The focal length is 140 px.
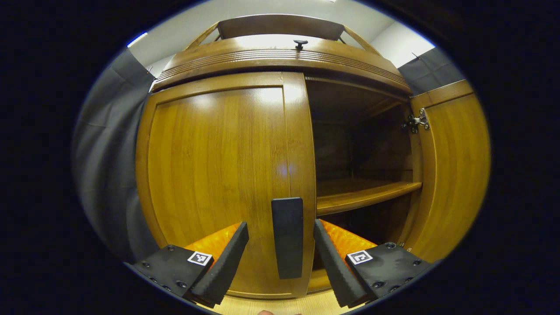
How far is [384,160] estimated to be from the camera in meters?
0.324

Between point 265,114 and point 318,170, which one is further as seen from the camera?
point 318,170

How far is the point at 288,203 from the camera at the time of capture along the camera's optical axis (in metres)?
0.132

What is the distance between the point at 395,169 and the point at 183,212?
1.524 feet

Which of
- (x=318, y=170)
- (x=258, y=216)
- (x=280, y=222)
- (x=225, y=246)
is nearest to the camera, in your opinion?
(x=225, y=246)

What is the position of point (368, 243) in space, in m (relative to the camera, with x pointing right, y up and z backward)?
(0.072, -0.077, -0.076)

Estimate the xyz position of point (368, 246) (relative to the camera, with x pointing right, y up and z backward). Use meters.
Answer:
(0.069, -0.077, -0.072)

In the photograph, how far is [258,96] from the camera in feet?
0.548

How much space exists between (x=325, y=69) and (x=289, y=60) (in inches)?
2.34

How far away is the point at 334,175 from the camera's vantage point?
514mm

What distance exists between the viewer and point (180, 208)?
151mm

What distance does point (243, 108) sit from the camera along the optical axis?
0.165 m

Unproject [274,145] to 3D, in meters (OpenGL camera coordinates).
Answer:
(-0.005, 0.019, -0.168)

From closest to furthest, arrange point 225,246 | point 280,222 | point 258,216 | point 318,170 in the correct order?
point 225,246
point 280,222
point 258,216
point 318,170

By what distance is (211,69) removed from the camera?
0.519 feet

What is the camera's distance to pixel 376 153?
364mm

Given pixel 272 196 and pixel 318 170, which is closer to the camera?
pixel 272 196

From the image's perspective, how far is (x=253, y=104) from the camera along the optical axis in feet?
0.546

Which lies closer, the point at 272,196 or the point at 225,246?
the point at 225,246

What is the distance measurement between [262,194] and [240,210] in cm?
3.8

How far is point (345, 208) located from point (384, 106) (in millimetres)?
294

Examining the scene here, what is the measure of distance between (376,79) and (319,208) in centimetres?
28.2

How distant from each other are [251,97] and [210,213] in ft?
0.597
